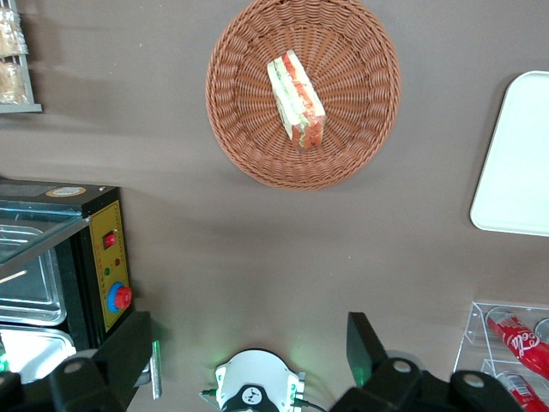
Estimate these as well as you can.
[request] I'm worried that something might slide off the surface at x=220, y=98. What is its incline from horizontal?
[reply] 62°
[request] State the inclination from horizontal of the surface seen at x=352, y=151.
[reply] 55°
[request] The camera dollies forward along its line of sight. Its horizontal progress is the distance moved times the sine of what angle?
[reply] 20°
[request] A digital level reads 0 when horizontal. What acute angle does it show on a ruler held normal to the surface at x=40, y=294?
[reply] 87°
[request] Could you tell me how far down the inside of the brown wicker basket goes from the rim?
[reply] 43 millimetres
